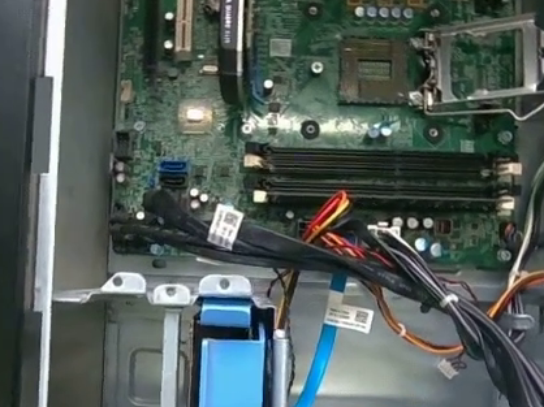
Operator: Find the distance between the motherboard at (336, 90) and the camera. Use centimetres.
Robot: That's 33.0 centimetres.
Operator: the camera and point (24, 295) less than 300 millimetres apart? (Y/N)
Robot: Y
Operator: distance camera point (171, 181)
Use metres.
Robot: That's 0.310 metres.
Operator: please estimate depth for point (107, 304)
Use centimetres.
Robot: Point (107, 304) sits about 31.7 centimetres away.
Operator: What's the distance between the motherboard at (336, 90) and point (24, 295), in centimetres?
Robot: I'd say 23.3 centimetres.
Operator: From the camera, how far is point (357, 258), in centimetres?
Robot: Somewhere near 26.1 centimetres.
